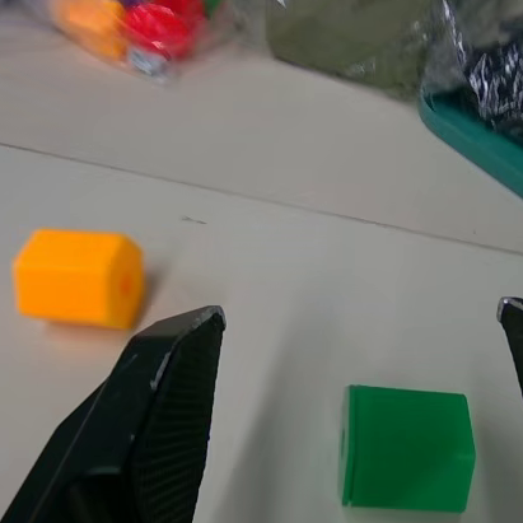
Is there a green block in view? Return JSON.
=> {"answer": true}
